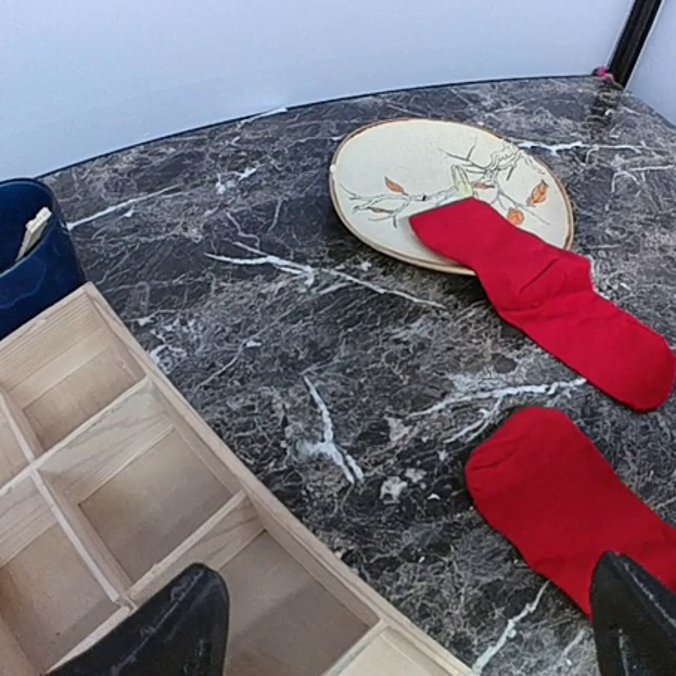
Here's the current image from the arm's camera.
**does the wooden compartment tray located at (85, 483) fall within 0.3m of gripper tips**
Yep

**I'm teleoperating. How do I nudge the gripper in its own frame to get to the beige plate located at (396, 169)? (Unit: metres) Count left and down and forward as positive.**
+0.004, -0.032, +0.371

**Sideways, where's the sock located at (538, 285) compared to the fingertips? (Unit: metres) Positive means left.**
-0.091

**Along the line the hand is pointing, how far ahead of the fingertips does the sock located at (538, 285) lie? (Unit: metres)**
0.254

